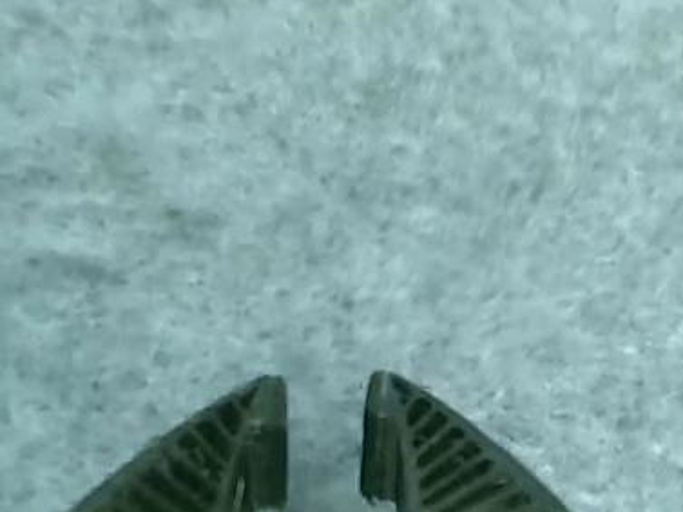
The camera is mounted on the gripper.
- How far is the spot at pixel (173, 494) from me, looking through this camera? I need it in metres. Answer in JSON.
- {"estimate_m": 0.104}
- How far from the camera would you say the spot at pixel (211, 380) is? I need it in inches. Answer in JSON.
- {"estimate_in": 6.6}
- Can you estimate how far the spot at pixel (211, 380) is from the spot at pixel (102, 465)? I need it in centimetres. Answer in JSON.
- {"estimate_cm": 2.7}
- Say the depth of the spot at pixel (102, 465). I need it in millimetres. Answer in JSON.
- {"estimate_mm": 163}
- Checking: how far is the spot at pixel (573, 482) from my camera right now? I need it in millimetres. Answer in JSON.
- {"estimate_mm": 177}
